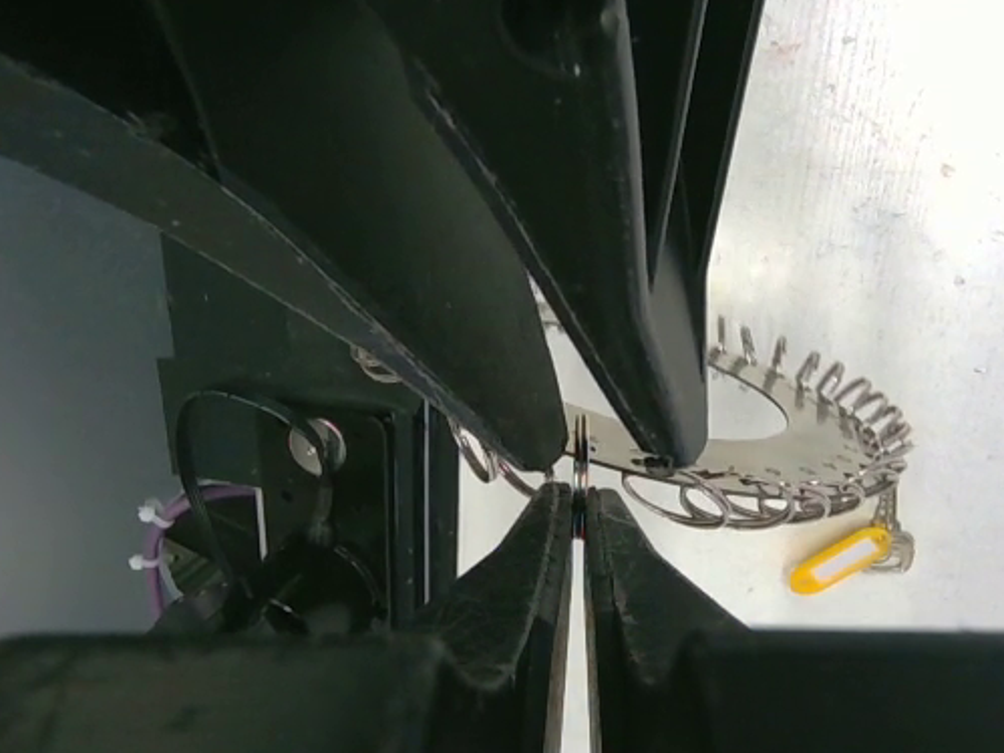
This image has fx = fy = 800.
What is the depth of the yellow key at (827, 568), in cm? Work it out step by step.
Physical span ≈ 4.8 cm
Edge pixels: (791, 588), (888, 535)
Span in pixels = sqrt((888 - 791)^2 + (588 - 535)^2) = 111 px
Depth = focal length * physical span / span in pixels = 800 * 4.8 / 111 = 34.6 cm
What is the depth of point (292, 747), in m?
0.030
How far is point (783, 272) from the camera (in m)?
0.325
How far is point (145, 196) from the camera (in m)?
0.081
